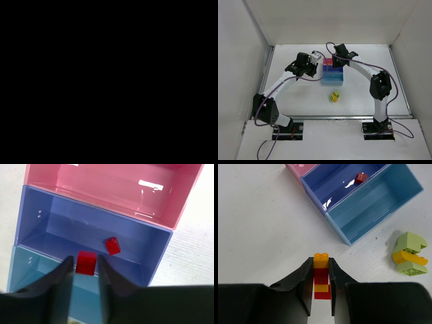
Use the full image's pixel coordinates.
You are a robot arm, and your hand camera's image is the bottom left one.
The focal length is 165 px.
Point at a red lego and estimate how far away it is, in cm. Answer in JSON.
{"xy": [86, 262], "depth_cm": 14.6}
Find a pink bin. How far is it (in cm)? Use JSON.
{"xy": [123, 182], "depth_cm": 22.4}
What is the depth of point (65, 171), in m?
0.237
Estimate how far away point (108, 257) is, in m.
0.239
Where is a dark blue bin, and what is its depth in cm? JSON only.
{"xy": [69, 230], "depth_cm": 25.7}
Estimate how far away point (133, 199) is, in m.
0.227
